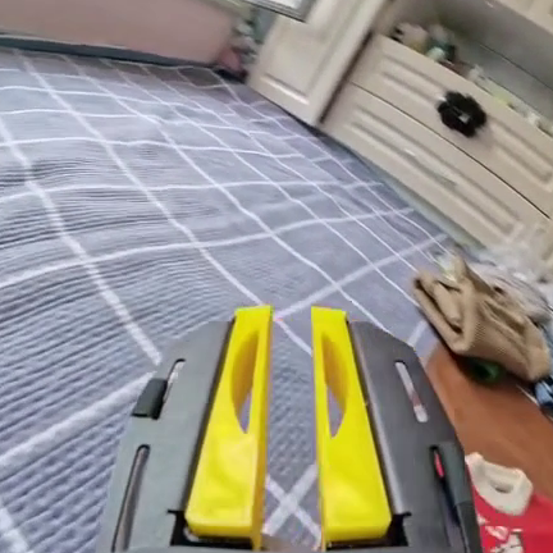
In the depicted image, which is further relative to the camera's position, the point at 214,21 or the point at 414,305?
the point at 214,21

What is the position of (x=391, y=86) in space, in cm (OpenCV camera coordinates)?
(75.7, -130.4, 220.6)

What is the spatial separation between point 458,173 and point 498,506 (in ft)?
6.850

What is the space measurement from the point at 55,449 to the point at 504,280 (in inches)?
73.90

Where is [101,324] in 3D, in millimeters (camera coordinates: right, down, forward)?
(-293, 75, 562)

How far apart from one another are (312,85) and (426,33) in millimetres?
928

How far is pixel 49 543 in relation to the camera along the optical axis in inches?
11.13

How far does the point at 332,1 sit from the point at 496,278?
211.9 cm

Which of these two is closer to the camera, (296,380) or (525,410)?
(296,380)

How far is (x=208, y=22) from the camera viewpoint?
7.547ft

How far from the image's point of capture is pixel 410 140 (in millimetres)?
2250

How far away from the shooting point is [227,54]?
2617 millimetres

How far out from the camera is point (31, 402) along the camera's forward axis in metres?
0.404

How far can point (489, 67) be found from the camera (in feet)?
8.629

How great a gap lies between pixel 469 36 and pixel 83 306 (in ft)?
11.875

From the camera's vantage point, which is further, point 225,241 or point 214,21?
point 214,21

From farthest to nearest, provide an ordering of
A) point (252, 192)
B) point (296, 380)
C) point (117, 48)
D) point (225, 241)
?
point (117, 48) → point (252, 192) → point (225, 241) → point (296, 380)

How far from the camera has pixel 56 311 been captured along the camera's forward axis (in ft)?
1.763

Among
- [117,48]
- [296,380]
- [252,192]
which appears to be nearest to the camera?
[296,380]

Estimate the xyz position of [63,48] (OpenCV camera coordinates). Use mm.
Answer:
(-1155, -1259, 1555)

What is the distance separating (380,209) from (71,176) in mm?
1603

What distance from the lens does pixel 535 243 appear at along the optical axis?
1960mm

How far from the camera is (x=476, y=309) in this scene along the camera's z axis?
101.3 centimetres
